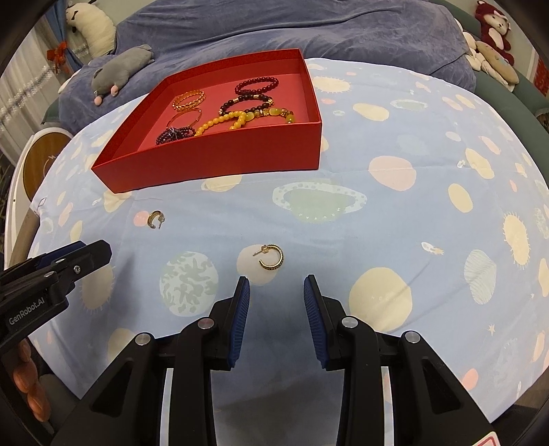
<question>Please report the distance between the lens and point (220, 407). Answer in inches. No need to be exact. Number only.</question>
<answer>4</answer>
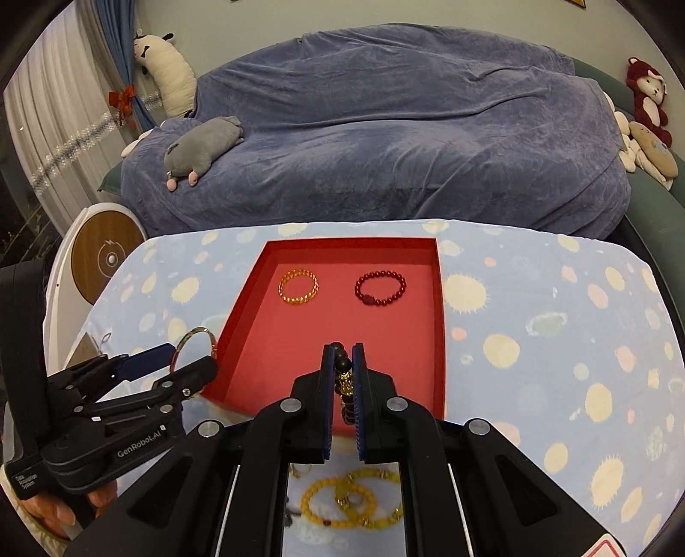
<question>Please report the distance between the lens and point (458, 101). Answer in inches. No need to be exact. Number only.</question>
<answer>33</answer>
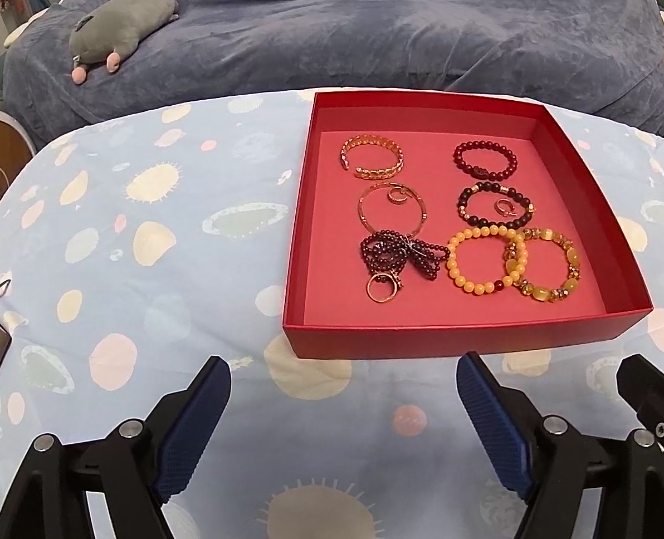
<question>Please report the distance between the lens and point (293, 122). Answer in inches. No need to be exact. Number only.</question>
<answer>14</answer>
